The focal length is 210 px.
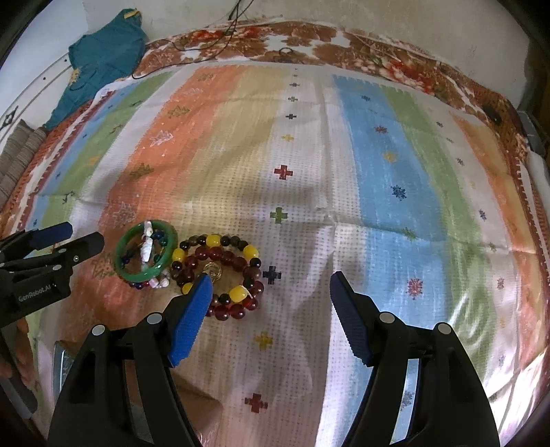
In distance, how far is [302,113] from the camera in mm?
282

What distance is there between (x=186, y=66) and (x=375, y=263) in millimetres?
582

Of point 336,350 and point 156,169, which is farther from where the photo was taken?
point 156,169

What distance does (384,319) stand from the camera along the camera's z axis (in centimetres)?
7.1

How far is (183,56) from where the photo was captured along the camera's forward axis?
0.44m

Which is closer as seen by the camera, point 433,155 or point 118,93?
point 433,155

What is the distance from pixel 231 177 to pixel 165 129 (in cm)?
16.4

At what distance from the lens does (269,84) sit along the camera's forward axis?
33.2cm

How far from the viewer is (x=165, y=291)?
0.558 ft

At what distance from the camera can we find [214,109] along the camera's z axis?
0.29m

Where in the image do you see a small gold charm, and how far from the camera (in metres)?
[214,269], 0.178 metres

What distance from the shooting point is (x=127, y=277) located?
0.16 meters

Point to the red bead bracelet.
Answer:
[237, 311]

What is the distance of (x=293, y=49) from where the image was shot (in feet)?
1.40

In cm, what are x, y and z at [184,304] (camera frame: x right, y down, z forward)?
(-4.1, 3.6, 8.5)

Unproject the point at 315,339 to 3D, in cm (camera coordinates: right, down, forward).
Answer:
(3.2, 9.1, 14.8)

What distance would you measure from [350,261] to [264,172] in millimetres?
127

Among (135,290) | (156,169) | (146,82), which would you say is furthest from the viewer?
(146,82)

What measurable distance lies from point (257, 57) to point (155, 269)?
0.53m
